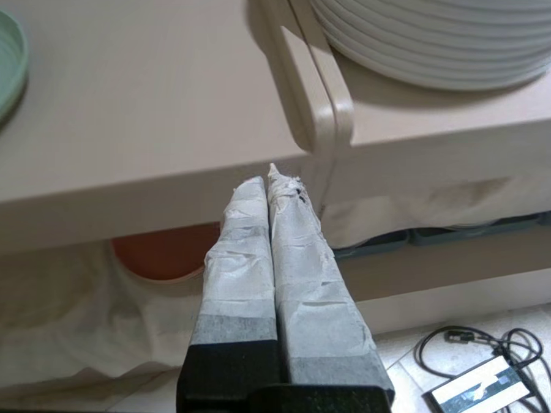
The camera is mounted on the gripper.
1. How far away does pixel <36, 125> sit from the point where this was shot?
28.0 cm
2. How far from the camera would you say pixel <406, 82> is?
32.5 cm
3. Check: pixel <463, 375> nearer than 60 cm to camera? Reply YES or NO.
NO
4. For this image, determine the depth of pixel <283, 11>.
32.3 cm
